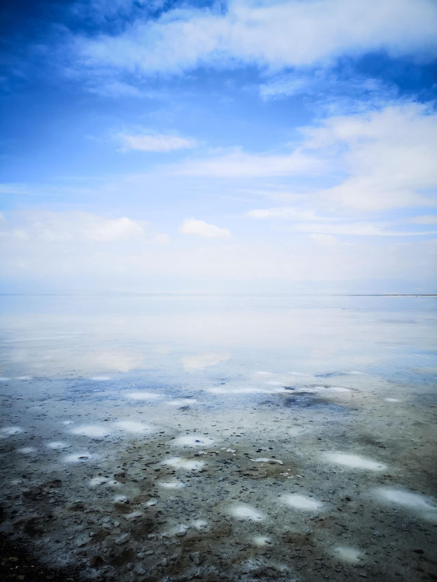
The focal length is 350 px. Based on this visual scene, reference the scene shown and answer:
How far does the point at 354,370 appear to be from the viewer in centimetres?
744

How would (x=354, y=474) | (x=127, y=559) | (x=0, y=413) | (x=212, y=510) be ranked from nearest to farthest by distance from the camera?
1. (x=127, y=559)
2. (x=212, y=510)
3. (x=354, y=474)
4. (x=0, y=413)

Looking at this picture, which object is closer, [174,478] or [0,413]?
[174,478]

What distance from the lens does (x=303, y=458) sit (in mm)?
3475

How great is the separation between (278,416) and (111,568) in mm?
2962

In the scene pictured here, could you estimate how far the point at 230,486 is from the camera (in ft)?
9.73

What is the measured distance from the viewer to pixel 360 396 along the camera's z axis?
5.60 meters

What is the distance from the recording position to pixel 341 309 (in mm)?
28656

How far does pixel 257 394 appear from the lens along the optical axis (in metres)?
5.70

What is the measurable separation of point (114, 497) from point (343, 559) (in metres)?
1.73

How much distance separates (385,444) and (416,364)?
476 cm

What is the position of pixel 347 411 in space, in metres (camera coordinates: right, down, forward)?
(1.81, 1.69, 4.89)

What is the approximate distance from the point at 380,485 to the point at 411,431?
57.3 inches

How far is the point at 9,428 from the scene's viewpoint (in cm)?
415

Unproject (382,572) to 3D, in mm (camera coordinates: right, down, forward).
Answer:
(971, 1663, 2066)

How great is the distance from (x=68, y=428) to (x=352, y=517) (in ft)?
10.7

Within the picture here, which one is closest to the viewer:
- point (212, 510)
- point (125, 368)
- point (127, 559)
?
point (127, 559)

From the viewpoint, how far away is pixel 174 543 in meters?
2.30

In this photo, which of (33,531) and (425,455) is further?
(425,455)

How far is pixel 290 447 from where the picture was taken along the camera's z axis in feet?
12.2

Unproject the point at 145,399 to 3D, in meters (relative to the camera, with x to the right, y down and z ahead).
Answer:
(-1.13, 1.68, 5.39)

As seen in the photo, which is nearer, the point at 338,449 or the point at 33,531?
the point at 33,531

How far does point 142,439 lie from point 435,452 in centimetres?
312
